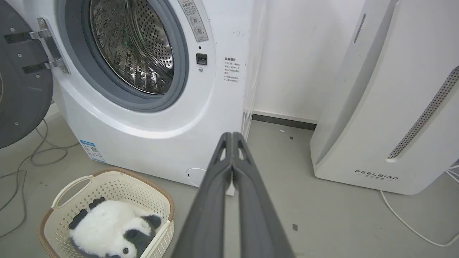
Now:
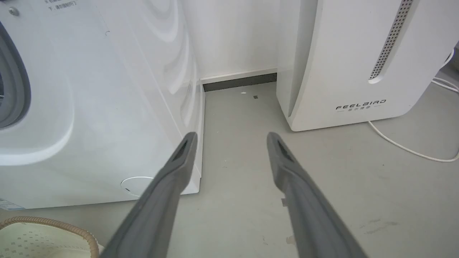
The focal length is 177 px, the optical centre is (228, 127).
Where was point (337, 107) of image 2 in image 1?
[356, 170]
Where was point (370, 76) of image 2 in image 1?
[389, 156]
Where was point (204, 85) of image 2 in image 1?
[253, 114]
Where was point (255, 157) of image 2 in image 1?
[280, 185]
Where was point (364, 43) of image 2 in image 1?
[388, 133]
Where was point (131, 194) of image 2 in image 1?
[188, 180]
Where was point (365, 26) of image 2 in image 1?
[391, 122]
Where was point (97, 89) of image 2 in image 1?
[219, 116]
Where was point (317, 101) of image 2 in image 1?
[342, 160]
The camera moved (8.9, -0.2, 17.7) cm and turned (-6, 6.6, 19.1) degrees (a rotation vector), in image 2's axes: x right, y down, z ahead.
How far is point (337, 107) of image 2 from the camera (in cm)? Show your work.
Match in image 1: (356, 170)
Lens distortion: small
Corrected for the turn = (356, 170) rotated by (6, -6.6, -19.1) degrees = (330, 112)
Disparity in x = 330 - 337 = -7 px, too small to triangulate
Estimated depth: about 50.1 cm
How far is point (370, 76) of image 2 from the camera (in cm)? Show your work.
Match in image 1: (389, 156)
Lens distortion: too large to triangulate
Estimated depth: about 42.5 cm
